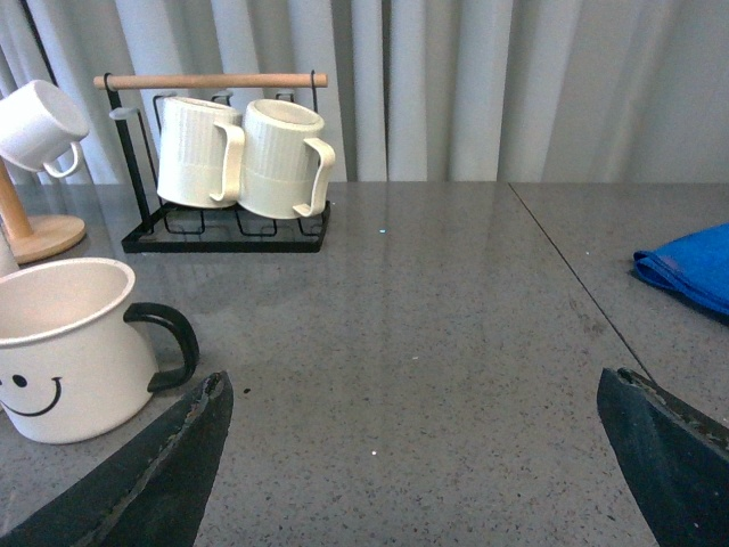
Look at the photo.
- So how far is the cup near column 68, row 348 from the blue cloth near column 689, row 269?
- 19.3 inches.
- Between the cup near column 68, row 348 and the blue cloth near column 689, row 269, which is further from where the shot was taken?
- The blue cloth.
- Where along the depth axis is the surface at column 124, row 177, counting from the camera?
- 29.5 inches.
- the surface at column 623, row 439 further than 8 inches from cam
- No.
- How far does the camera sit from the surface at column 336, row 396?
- 12.4 inches.
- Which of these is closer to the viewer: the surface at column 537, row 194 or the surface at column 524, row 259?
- The surface at column 524, row 259.
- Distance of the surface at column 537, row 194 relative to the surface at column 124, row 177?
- 26.0 inches.
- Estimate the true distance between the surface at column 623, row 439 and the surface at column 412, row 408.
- 8.7 inches.
